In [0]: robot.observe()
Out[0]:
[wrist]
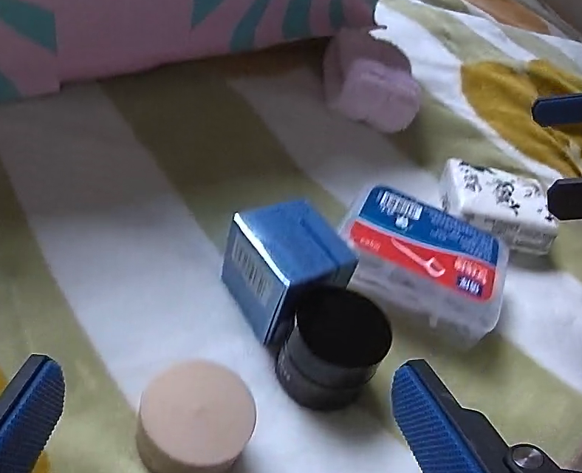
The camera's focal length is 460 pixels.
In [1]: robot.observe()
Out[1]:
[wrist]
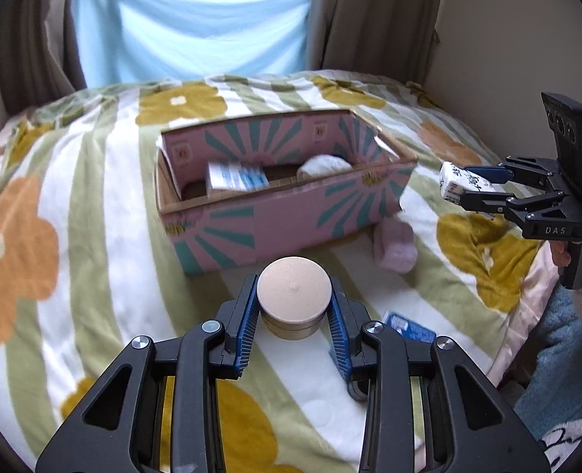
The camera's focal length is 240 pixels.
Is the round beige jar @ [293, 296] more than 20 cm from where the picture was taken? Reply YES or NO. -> NO.
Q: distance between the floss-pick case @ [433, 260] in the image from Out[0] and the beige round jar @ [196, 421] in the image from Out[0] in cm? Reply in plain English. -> The floss-pick case @ [433, 260] in the image from Out[0] and the beige round jar @ [196, 421] in the image from Out[0] are 11.5 cm apart.
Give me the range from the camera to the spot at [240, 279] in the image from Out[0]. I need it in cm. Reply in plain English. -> Seen from the camera, the spot at [240, 279] in the image from Out[0] lies at a depth of 17.0 cm.
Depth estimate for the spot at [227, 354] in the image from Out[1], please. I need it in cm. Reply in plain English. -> The distance between the lens and the spot at [227, 354] in the image from Out[1] is 7.1 cm.
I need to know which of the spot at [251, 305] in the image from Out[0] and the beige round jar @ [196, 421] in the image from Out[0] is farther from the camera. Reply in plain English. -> From the camera's viewpoint, the farther of the spot at [251, 305] in the image from Out[0] and the beige round jar @ [196, 421] in the image from Out[0] is the spot at [251, 305] in the image from Out[0].
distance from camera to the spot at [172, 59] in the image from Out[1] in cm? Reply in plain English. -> As far as I can tell, the spot at [172, 59] in the image from Out[1] is 72.8 cm from the camera.
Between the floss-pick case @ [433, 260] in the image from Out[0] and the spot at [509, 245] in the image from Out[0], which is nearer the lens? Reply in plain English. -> Of the spot at [509, 245] in the image from Out[0] and the floss-pick case @ [433, 260] in the image from Out[0], the one in front from the camera's view is the floss-pick case @ [433, 260] in the image from Out[0].
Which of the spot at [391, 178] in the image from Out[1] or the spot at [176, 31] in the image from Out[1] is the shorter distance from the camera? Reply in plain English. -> The spot at [391, 178] in the image from Out[1] and the spot at [176, 31] in the image from Out[1] differ in depth, and the closer of them is the spot at [391, 178] in the image from Out[1].
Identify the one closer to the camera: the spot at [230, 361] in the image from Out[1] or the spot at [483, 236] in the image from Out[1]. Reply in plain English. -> Between the spot at [483, 236] in the image from Out[1] and the spot at [230, 361] in the image from Out[1], the nearer to the camera turns out to be the spot at [230, 361] in the image from Out[1].
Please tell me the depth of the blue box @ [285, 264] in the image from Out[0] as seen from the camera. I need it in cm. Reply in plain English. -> The blue box @ [285, 264] in the image from Out[0] sits 15.4 cm from the camera.
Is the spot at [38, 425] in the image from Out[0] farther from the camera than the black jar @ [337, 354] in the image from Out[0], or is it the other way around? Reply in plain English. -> Of the spot at [38, 425] in the image from Out[0] and the black jar @ [337, 354] in the image from Out[0], the more distant from the viewpoint is the black jar @ [337, 354] in the image from Out[0].
